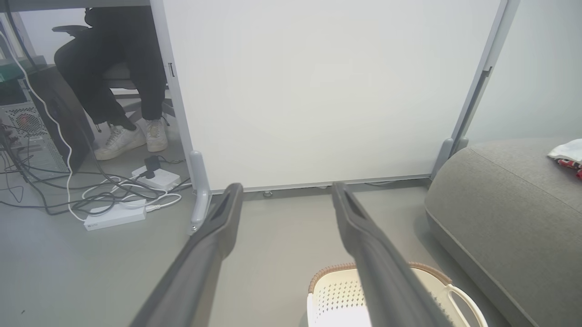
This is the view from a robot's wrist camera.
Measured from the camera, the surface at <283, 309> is 0.528 m away.
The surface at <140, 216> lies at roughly 0.783 m from the camera.
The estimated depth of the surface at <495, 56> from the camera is 0.713 m.
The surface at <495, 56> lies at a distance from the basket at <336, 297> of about 0.899 m.
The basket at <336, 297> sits 0.481 m from the camera.
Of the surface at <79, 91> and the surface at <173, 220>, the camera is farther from the surface at <79, 91>.
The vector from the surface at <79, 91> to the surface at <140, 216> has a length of 0.722 m.
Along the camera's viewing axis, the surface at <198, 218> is 0.691 m out.
